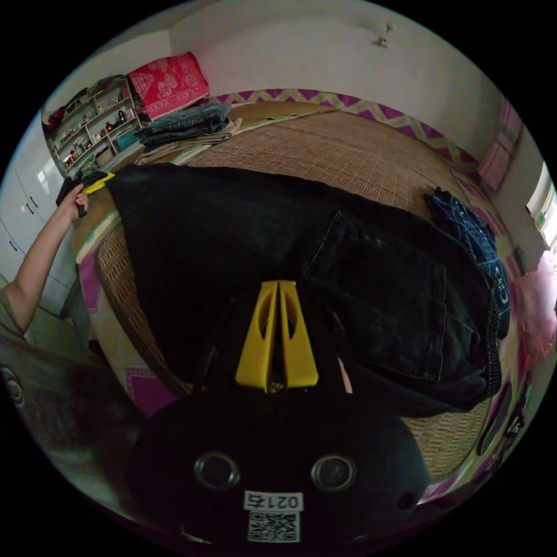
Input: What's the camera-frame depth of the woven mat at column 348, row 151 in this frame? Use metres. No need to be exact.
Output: Looks like 0.41m.
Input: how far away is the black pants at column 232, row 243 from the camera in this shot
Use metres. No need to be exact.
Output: It's 0.21m away.
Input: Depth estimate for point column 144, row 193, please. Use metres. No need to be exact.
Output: 0.29m, roughly.
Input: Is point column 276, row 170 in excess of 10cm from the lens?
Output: Yes
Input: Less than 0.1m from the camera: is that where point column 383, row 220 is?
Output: No
